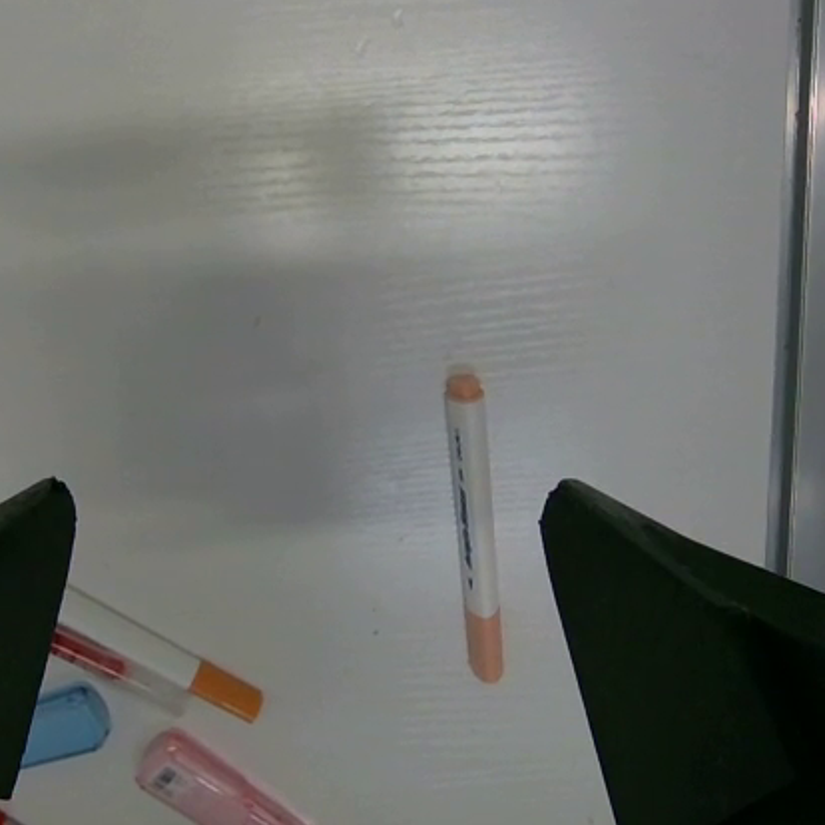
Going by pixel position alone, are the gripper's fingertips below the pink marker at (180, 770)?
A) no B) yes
A
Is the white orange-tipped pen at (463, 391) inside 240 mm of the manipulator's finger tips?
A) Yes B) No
A
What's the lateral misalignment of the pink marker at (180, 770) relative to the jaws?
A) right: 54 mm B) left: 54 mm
B
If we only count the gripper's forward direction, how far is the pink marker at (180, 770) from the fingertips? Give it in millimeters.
7 mm.
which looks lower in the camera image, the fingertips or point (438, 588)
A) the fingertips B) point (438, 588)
B
